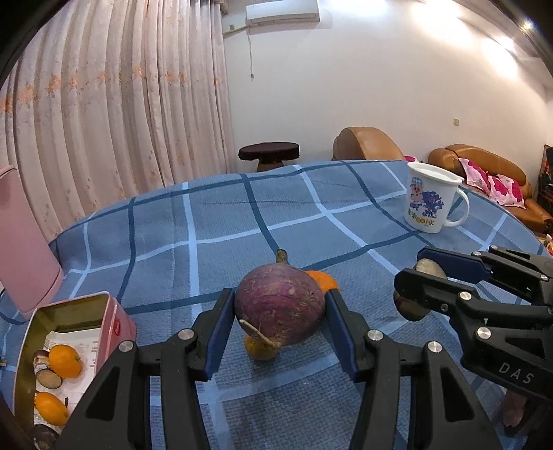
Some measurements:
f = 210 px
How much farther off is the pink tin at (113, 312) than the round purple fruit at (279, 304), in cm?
~4.0 cm.
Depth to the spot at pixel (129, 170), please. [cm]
~98.0 cm.
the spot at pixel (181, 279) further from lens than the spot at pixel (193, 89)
No.
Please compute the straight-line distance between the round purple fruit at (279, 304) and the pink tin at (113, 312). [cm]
~15.2 cm.
